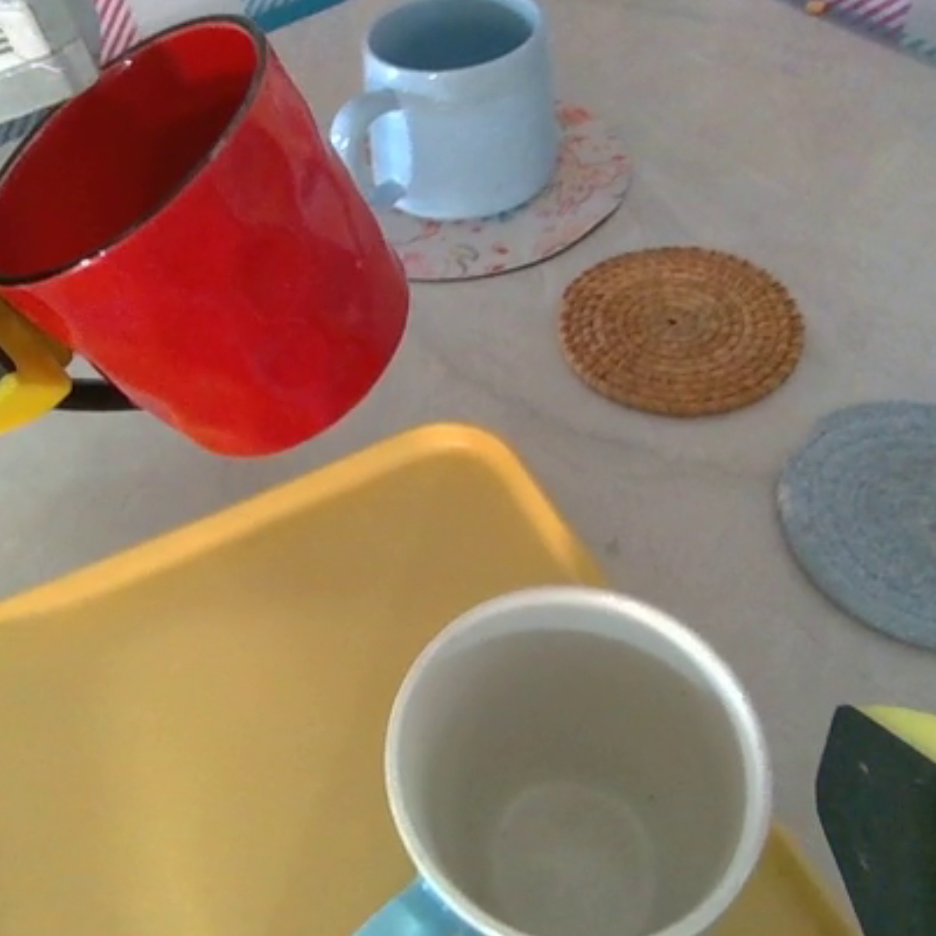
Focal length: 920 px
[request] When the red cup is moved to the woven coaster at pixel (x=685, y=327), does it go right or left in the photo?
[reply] right
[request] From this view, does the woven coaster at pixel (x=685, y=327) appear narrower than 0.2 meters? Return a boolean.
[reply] True
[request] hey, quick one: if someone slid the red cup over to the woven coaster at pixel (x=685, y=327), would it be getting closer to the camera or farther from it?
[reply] farther
